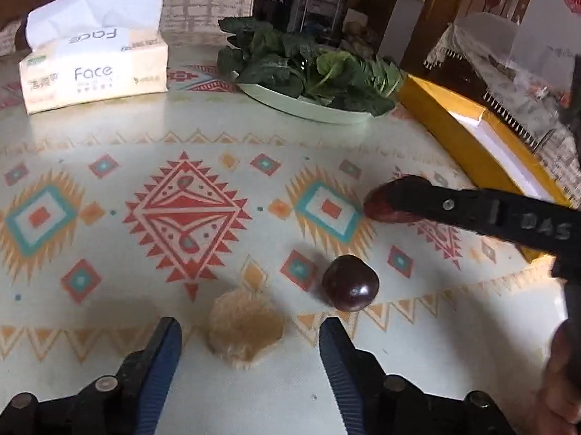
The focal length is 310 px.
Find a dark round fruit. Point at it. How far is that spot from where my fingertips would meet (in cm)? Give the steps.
Where the fingertips would meet: pixel (250, 323), depth ≈ 13.1 cm
Dark round fruit: pixel (349, 282), depth ≈ 13.7 cm
Forward = object depth - fingertip depth = 13.7 - 13.1 = 0.6 cm
Right of the fingertips ≈ 4.7 cm
Down from the fingertips ≈ -1.7 cm
Straight-line distance = sqrt(forward^2 + right^2 + down^2) = sqrt(0.6^2 + 4.7^2 + (-1.7)^2) = 5.0 cm
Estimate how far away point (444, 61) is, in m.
1.234
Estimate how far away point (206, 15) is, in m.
0.598
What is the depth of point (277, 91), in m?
0.254
